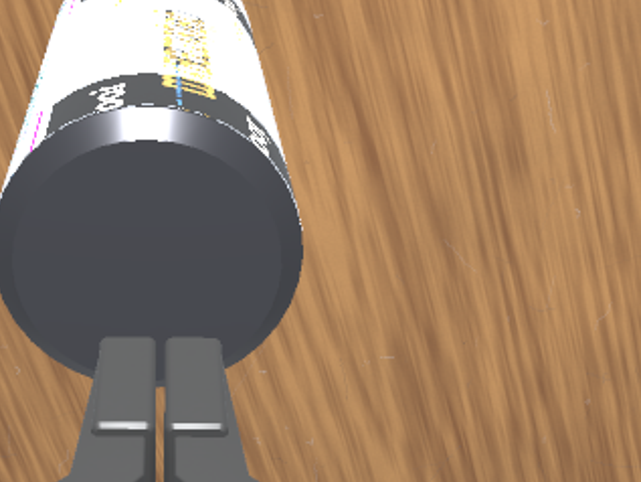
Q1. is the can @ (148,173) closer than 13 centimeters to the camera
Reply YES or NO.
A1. NO

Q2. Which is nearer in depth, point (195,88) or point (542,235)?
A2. point (195,88)

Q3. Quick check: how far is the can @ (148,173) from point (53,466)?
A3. 20.9 centimeters

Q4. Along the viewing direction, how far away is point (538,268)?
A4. 35.6 centimeters

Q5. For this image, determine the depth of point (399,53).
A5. 32.2 centimeters

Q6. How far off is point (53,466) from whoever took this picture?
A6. 36.7 centimeters

